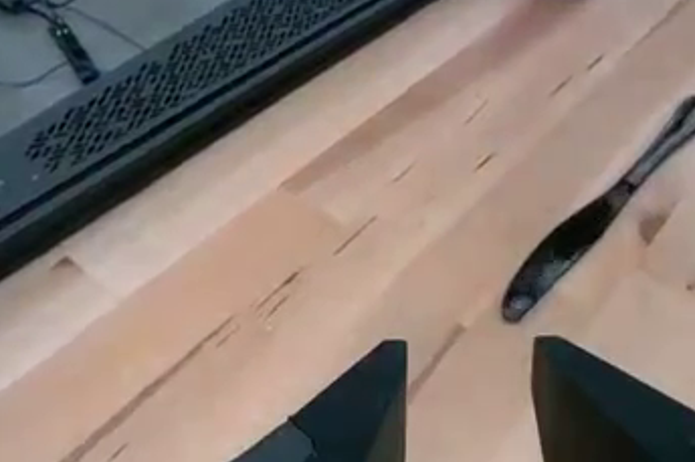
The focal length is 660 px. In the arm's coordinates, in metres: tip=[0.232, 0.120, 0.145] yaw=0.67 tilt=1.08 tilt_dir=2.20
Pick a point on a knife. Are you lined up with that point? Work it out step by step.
Knife: pixel (601, 222)
Going straight down, the gripper lands: below the image
Offset right in the image: about 0.098 m
Offset up in the image: about 0.189 m
Image right, in the arm's axes = (cos(yaw), sin(yaw)) = (cos(0.67), sin(0.67)) = (0.784, 0.621)
Image up, in the arm's axes = (-sin(yaw), cos(yaw)) = (-0.621, 0.784)
Move = offset right * image right + offset up * image up = 0.098 * (0.784, 0.621) + 0.189 * (-0.621, 0.784) = (-0.041, 0.209) m
Target = tip + move = (0.232, 0.120) + (-0.041, 0.209) = (0.191, 0.329) m
Distance to move = sqrt((-0.041)^2 + 0.209^2) = 0.213 m
Lined up (within 0.02 m)? 0.213 >= 0.02, so no
